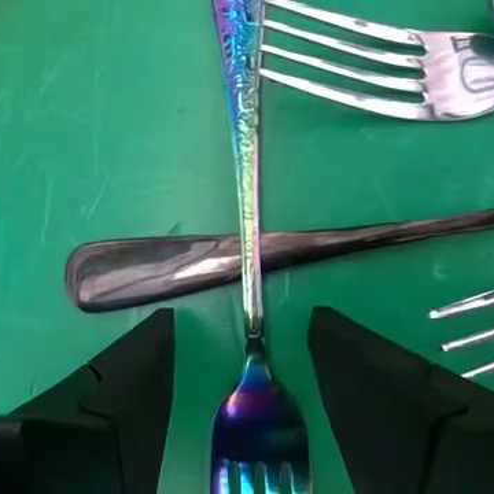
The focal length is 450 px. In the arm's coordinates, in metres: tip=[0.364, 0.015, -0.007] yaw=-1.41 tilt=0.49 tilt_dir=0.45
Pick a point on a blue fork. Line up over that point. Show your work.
Blue fork: pixel (243, 206)
Spot straight below the gripper: (244, 328)
Error right in the picture: about 0.000 m
Error up in the picture: about 0.029 m
Picture right, in the arm's axes = (cos(yaw), sin(yaw)) = (cos(-1.41), sin(-1.41)) = (0.160, -0.987)
Picture up, in the arm's axes = (-sin(yaw), cos(yaw)) = (0.987, 0.160)
Move = error right * picture right + error up * picture up = 0.000 * (0.160, -0.987) + 0.029 * (0.987, 0.160) = (0.029, 0.005) m
Target = tip + move = (0.364, 0.015) + (0.029, 0.005) = (0.393, 0.020) m
Length of the move = sqrt(0.029^2 + 0.005^2) = 0.029 m
Lined up already (within 0.02 m)? 0.029 >= 0.02, so no
